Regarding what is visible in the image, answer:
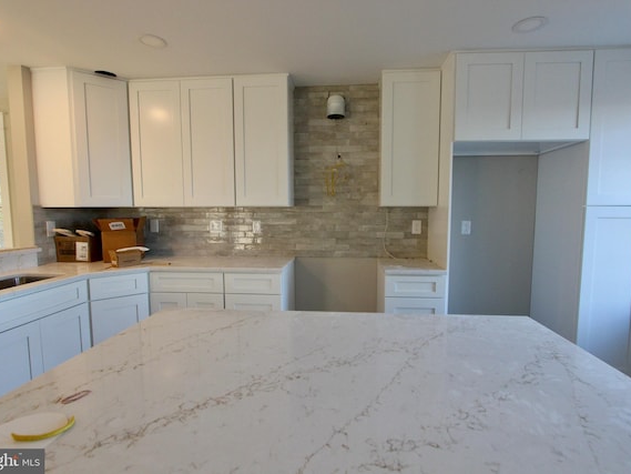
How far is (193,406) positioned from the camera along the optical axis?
0.65 metres

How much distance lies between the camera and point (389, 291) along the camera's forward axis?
2.21 meters

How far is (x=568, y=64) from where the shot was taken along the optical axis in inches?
75.9

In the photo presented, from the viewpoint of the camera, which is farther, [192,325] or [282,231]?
[282,231]

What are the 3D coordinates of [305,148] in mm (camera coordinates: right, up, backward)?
(-84, 783, -2681)

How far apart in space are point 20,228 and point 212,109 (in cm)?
173

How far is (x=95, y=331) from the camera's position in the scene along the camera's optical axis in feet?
7.23

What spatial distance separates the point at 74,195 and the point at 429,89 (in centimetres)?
285

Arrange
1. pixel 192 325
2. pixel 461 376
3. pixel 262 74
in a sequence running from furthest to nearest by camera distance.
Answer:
pixel 262 74, pixel 192 325, pixel 461 376

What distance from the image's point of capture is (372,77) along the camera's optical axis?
7.97 ft

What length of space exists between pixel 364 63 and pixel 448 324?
6.35 ft

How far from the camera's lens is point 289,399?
0.67m

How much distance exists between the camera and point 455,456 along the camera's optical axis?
1.66 ft

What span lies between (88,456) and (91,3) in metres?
2.04

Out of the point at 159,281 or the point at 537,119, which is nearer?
the point at 537,119

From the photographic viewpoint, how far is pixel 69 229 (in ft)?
8.84

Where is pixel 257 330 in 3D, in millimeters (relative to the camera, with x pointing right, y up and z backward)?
(-198, -323, -1055)

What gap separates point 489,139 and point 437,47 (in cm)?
69

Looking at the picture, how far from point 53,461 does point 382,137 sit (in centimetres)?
234

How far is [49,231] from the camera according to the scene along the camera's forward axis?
99.0 inches

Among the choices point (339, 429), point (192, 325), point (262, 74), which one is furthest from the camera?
point (262, 74)

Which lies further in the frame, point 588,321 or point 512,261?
point 512,261

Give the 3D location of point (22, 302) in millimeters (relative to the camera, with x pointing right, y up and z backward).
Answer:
(-1660, -372, -1765)
